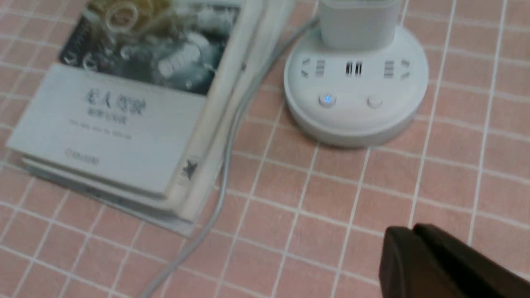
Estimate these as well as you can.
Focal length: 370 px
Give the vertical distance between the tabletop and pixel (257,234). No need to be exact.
0 millimetres
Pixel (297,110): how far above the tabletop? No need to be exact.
24 millimetres
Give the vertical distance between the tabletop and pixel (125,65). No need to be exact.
33 millimetres
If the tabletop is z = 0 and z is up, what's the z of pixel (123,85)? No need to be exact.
34 millimetres
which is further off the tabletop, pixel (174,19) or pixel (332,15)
Pixel (332,15)
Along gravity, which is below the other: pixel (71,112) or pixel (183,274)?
Pixel (183,274)
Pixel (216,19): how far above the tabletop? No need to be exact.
33 millimetres
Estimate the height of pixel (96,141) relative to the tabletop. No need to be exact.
35 millimetres
